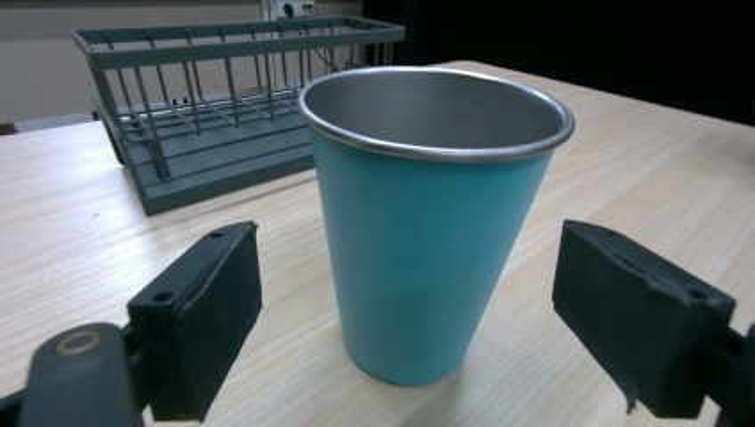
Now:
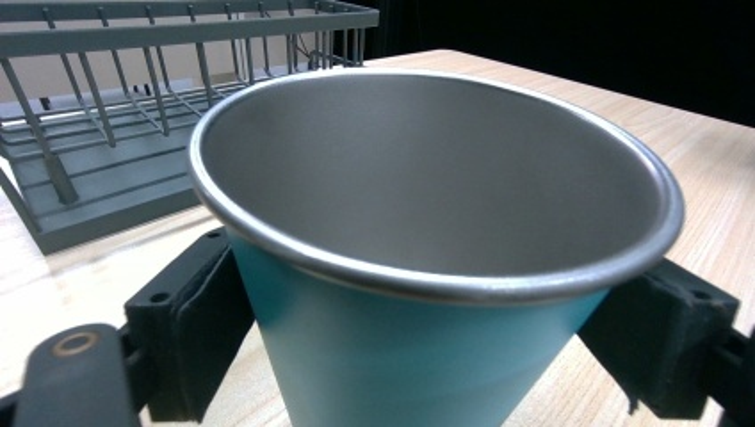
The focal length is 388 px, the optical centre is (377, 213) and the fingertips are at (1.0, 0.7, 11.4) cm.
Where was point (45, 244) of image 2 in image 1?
[148, 208]
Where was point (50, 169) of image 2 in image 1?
[153, 152]
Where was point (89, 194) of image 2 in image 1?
[178, 172]
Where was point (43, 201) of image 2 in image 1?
[147, 176]
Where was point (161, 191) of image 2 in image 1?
[227, 172]
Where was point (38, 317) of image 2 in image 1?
[142, 259]
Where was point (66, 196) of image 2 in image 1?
[162, 173]
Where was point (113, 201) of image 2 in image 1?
[194, 178]
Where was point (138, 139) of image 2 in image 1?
[210, 132]
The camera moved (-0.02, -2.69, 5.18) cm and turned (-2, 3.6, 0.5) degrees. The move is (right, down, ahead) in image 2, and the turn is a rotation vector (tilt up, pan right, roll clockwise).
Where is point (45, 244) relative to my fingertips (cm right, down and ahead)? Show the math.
Same point in image 1: (148, 208)
Lens distortion: small
With the camera's turn undone = (148, 208) rotated by (2, -3.6, -0.5) degrees = (113, 196)
Parallax in x = 113 - 45 = 68 px
Pixels from centre = 113 - 377 = -264 px
Depth = (focal length * move right - pixels from centre * move ahead) / parallax = (388 * (-0.02) - (-264) * 5.18) / 68 = (-7.76 - (-1367.52)) / 68 = 1359.76 / 68 = 20.0 cm
Right of the camera ≈ -17.3 cm
Down from the camera ≈ 1.6 cm
From the fingertips = (right, down, depth) - fingertips = (-17.3, 1.6, 20.0) - (1.0, 0.7, 11.4) = (-18.3, 0.9, 8.6) cm
Would the fingertips close on that exact spot? no
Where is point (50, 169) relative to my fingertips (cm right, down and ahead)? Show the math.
Same point in image 1: (153, 152)
Lens distortion: small
With the camera's turn undone = (153, 152) rotated by (2, -3.6, -0.5) degrees = (117, 137)
Parallax in x = 117 - 50 = 67 px
Pixels from centre = 117 - 377 = -260 px
Depth = (focal length * move right - pixels from centre * move ahead) / parallax = (388 * (-0.02) - (-260) * 5.18) / 67 = (-7.76 - (-1346.8)) / 67 = 1339.04 / 67 = 20.0 cm
Right of the camera ≈ -17.1 cm
Down from the camera ≈ -2.3 cm
From the fingertips = (right, down, depth) - fingertips = (-17.1, -2.3, 20.0) - (1.0, 0.7, 11.4) = (-18.1, -3.0, 8.6) cm
Would the fingertips close on that exact spot? no
